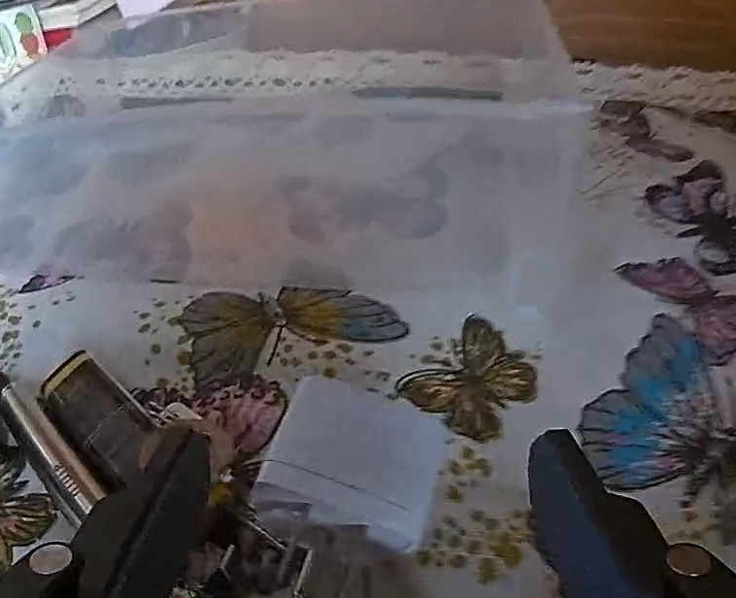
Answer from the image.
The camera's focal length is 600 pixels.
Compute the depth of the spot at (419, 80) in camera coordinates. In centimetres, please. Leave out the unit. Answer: 33.0
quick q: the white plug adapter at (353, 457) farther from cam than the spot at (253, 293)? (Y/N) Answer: N.
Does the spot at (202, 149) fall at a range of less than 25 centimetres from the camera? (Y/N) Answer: Y.
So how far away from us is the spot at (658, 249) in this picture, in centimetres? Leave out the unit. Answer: 21.2
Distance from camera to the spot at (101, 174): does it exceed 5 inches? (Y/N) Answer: Y.
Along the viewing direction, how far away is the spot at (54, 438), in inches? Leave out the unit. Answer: 6.1
